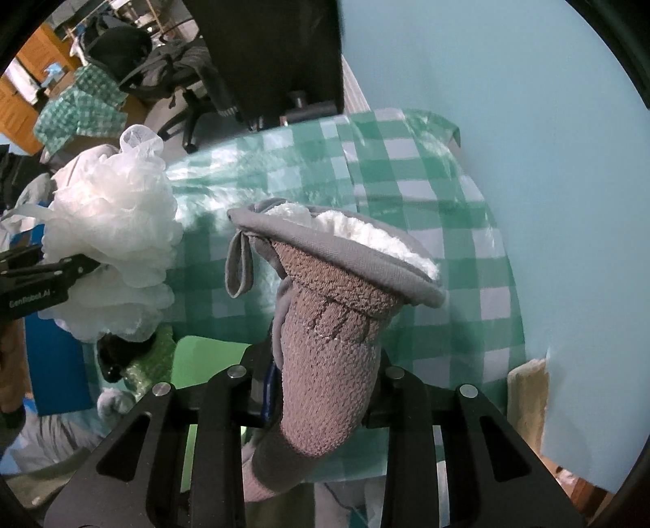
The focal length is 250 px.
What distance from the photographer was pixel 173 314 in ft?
0.827

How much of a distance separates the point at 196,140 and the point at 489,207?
1.468 meters

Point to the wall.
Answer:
(508, 102)

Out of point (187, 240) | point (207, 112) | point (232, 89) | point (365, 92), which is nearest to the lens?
point (187, 240)

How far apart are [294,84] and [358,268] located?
3.609 ft

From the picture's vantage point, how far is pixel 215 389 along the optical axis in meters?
0.067

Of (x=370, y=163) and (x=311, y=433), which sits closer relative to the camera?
(x=311, y=433)

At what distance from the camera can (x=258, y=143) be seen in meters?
0.293

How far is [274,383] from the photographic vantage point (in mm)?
76

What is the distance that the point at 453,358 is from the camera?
20.7cm

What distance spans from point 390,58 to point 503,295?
48.1 cm

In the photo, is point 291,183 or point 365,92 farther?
point 365,92

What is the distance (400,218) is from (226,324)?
21.1cm

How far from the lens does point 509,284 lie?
21.3 centimetres

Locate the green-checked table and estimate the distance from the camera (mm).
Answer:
[427, 171], 254 mm

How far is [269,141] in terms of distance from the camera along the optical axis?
0.291 meters

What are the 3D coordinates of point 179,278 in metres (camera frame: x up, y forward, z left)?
(-0.017, 0.261, 0.158)

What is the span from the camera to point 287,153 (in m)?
0.283

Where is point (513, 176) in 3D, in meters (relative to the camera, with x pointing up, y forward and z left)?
(0.088, 0.183, -0.201)

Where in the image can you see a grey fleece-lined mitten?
(329, 349)

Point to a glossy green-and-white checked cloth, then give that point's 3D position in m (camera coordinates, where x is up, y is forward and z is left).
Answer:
[427, 195], at (0.074, 0.248, -0.122)
